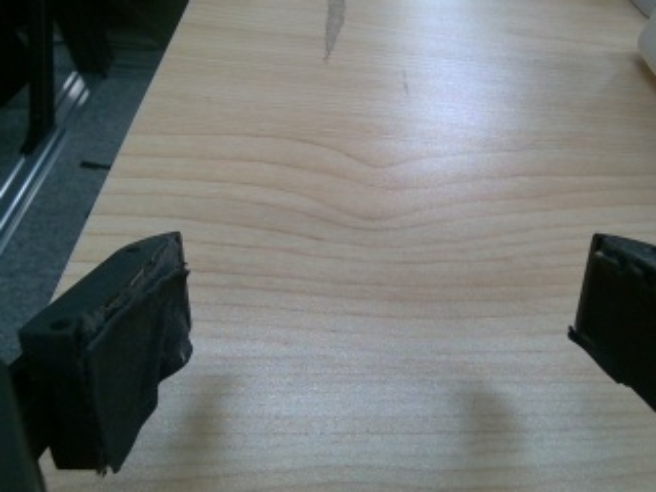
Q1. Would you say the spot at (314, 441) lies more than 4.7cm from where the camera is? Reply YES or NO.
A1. YES

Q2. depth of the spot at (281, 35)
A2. 20.3cm

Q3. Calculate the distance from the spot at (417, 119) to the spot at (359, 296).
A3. 8.4cm

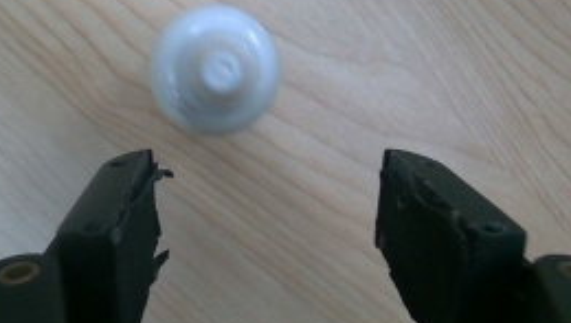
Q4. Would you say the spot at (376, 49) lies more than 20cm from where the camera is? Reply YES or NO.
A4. NO

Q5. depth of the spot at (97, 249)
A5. 6.8cm

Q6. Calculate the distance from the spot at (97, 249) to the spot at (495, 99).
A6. 15.0cm

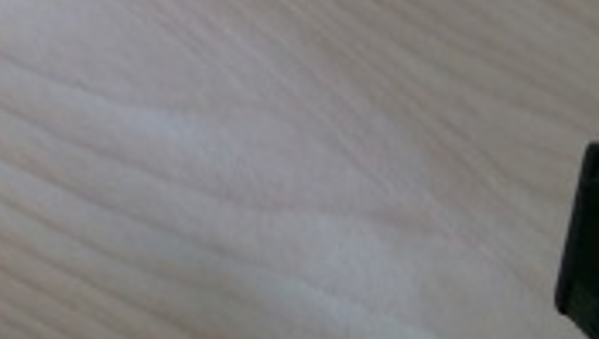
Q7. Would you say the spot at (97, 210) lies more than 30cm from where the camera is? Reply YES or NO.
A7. NO

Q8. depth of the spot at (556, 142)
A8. 19.9cm

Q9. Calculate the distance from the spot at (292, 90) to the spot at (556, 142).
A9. 6.7cm

